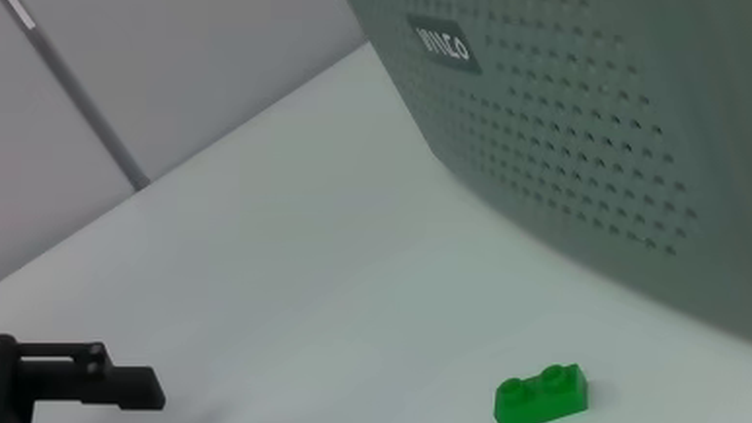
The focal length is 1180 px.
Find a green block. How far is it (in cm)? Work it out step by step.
Pixel: (556, 394)
Edges: (495, 410), (585, 383)
Apparent span = sqrt((585 - 495)**2 + (410 - 383)**2) = 94 px
Real span ~ 3.3 cm
Distance from the camera = focal length * real span / apparent span = 1180 * 3.3 / 94 = 41.4 cm
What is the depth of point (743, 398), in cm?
37.5
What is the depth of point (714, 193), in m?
0.34
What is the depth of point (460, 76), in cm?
45.6
